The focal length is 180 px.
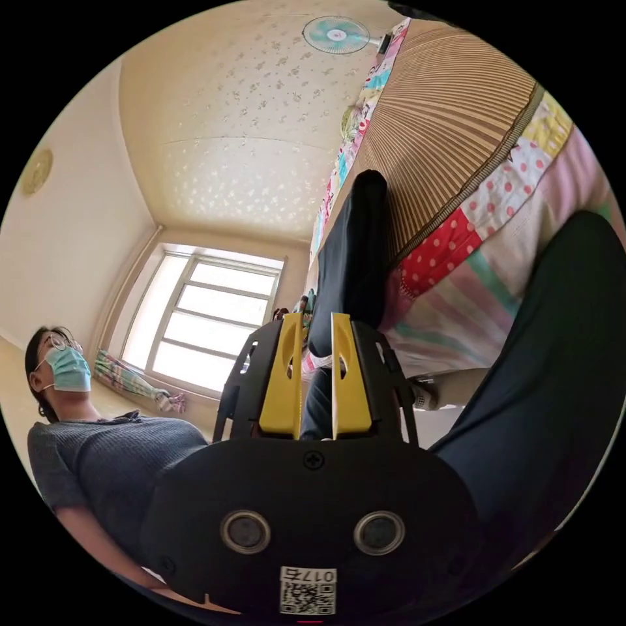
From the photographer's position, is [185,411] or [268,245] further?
[268,245]

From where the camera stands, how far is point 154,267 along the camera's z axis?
2108mm

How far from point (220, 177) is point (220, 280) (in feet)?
4.36

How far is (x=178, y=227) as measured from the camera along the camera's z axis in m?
2.12

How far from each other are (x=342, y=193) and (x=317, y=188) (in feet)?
3.35

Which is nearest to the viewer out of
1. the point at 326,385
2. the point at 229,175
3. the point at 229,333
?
the point at 326,385

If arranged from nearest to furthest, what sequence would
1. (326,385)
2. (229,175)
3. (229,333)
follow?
(326,385), (229,175), (229,333)

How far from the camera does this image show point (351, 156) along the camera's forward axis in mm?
783

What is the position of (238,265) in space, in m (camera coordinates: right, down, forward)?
(-1.061, -0.748, 2.379)

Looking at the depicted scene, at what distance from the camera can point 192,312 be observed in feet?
6.71

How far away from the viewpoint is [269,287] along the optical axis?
2386 millimetres

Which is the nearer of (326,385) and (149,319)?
(326,385)

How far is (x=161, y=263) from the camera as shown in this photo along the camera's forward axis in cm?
221.4

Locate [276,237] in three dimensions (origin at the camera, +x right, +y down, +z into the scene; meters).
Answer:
(-0.511, -1.097, 2.300)

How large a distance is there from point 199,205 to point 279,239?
118.3cm

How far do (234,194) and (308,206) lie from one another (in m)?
0.87

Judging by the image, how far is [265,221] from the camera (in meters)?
2.04

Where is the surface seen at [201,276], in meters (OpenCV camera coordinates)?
(-1.590, -0.608, 2.273)

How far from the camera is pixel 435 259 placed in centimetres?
17.2

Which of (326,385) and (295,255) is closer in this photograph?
(326,385)

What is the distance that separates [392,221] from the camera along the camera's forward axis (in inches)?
10.62

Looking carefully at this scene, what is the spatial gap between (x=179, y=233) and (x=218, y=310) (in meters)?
1.43

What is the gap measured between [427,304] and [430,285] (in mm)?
30
